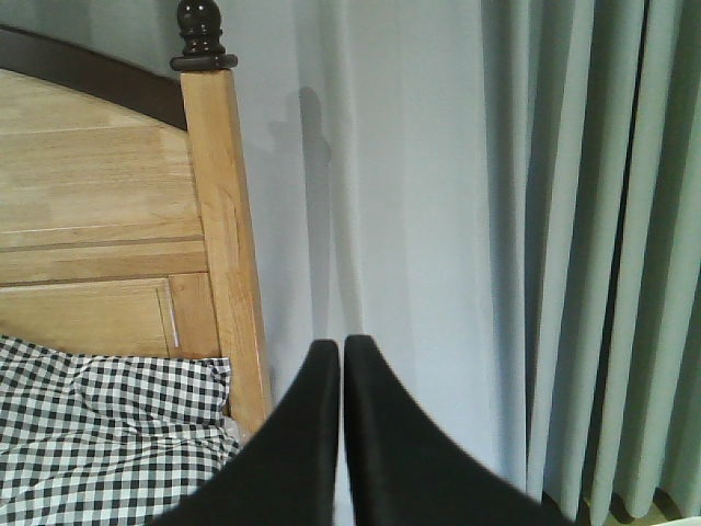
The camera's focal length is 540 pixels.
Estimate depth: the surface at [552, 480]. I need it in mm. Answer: ~1233 millimeters
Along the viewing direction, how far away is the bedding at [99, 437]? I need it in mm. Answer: ~756 millimeters
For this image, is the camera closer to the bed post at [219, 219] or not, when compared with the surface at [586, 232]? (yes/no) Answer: yes
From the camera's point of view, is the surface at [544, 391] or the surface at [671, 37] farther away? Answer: the surface at [544, 391]
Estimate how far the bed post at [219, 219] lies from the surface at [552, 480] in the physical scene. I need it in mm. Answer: ~970 millimeters
